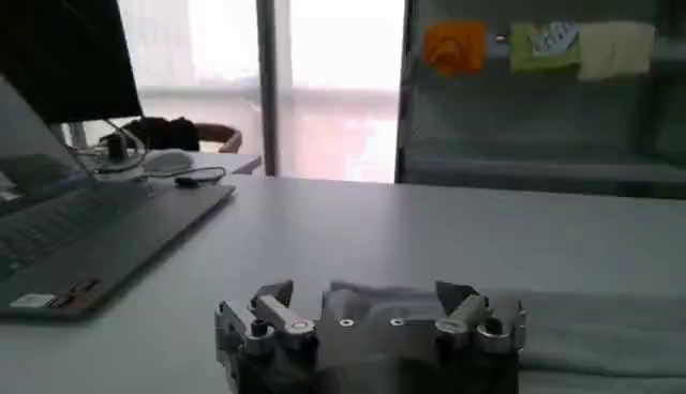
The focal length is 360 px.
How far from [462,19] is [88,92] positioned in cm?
130.1

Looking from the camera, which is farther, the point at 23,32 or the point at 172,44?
the point at 172,44

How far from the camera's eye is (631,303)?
0.313 m

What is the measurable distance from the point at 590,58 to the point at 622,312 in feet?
3.268

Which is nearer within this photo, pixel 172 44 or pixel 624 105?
pixel 624 105

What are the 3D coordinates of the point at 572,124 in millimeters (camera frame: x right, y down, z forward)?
(924, -310, 1417)

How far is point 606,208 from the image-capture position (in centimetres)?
56.1

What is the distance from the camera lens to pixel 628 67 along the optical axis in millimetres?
1014

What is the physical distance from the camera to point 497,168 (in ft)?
3.754

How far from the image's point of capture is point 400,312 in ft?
0.969

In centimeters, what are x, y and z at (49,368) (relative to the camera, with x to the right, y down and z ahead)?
(-19.8, 11.3, 23.6)

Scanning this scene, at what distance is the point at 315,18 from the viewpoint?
5.458ft

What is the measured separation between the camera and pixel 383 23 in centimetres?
160.1

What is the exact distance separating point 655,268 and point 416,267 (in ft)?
0.849

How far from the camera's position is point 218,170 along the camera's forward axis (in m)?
0.743

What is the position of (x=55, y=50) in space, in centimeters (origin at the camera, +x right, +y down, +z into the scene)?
(-62.0, -32.3, 75.2)

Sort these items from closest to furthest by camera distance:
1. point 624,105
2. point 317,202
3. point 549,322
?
1. point 549,322
2. point 317,202
3. point 624,105

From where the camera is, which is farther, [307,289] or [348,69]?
[348,69]

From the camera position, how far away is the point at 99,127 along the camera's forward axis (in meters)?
2.075

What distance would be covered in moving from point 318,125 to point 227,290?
5.109 feet

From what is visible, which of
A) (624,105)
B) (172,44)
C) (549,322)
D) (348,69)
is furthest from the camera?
(172,44)

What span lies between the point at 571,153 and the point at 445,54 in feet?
2.048

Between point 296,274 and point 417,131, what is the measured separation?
4.182 feet
